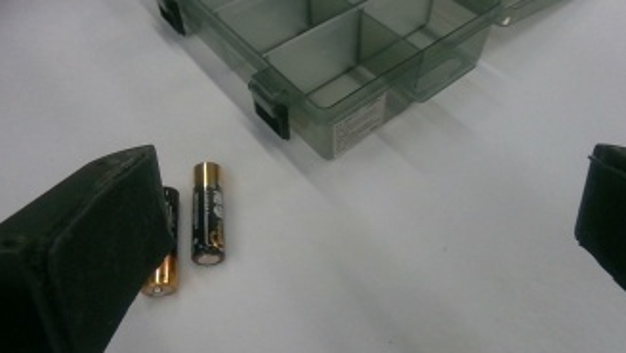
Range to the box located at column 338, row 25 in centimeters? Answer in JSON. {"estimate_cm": 22.3}
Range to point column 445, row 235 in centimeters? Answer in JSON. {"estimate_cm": 19.0}
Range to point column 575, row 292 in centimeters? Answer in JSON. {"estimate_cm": 17.0}
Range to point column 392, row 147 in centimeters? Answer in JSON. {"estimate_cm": 22.1}
